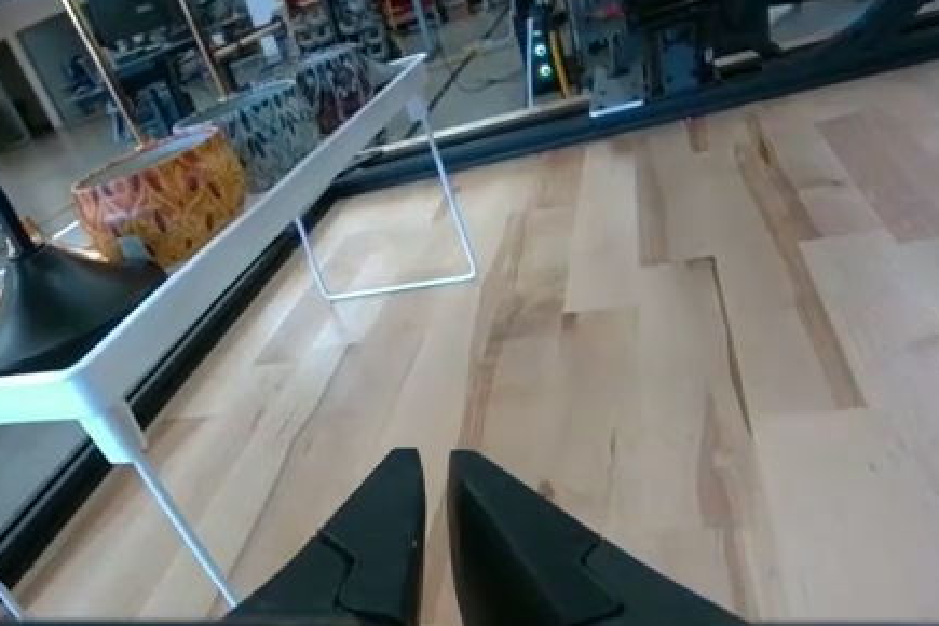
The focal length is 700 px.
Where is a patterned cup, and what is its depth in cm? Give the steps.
Pixel: (165, 195)
Edge pixels: (93, 241), (239, 162)
Span in pixels = √((239 - 93)² + (241 - 162)²) = 166 px
True span ≈ 6.1 cm
Depth = focal length · true span / span in pixels = 700 · 6.1 / 166 = 25.7 cm
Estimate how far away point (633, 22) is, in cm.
64.7
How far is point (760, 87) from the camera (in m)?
0.64
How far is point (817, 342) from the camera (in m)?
0.34
